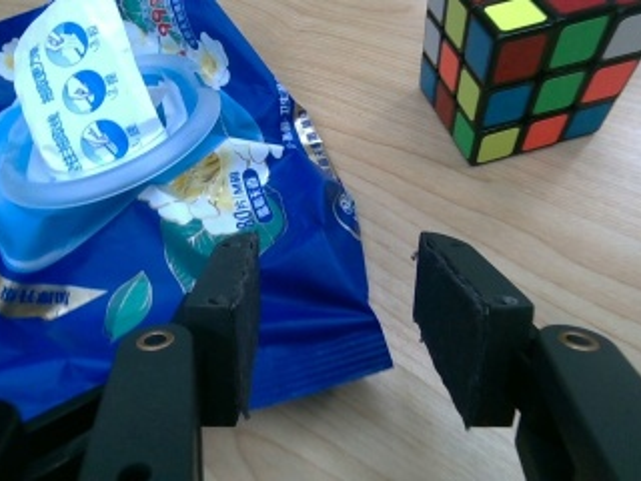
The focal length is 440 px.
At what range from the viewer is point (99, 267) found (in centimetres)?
15.3

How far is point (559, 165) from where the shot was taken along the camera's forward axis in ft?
0.58

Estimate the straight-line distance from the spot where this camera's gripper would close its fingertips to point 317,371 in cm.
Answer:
3.8

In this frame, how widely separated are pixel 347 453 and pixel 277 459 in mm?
20

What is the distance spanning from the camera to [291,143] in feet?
0.58

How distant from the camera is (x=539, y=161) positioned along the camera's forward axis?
0.583ft

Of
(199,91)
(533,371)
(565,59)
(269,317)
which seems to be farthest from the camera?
(199,91)

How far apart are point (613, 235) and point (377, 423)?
0.348 ft

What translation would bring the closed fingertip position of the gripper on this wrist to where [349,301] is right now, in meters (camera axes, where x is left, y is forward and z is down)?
(-0.005, 0.022, 0.012)

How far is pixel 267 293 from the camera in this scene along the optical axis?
13.6 centimetres

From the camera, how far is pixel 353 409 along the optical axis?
131 mm

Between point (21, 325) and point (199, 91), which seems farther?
point (199, 91)

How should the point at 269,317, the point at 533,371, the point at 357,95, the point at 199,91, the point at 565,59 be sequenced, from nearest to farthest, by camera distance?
the point at 533,371 → the point at 269,317 → the point at 565,59 → the point at 199,91 → the point at 357,95

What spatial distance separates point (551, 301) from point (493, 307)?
0.09 meters

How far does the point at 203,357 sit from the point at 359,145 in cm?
14.0

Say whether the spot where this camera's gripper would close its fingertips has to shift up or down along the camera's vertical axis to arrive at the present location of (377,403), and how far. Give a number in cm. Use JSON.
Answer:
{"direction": "down", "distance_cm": 4.3}

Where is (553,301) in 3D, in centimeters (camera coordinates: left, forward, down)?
(-7.6, 14.5, 2.0)

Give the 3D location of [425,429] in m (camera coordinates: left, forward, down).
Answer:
(-0.030, 0.127, 0.055)

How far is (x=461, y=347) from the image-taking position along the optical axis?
79 millimetres

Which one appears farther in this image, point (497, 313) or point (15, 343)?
point (15, 343)

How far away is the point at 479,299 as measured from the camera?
73mm

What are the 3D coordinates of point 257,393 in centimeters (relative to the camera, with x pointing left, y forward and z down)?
(1.9, 12.9, 4.6)

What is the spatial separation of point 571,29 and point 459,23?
3.5 centimetres

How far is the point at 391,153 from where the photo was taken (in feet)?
0.62

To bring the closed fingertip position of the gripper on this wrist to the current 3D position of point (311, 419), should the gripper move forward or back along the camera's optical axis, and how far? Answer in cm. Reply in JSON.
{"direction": "forward", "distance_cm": 1.8}
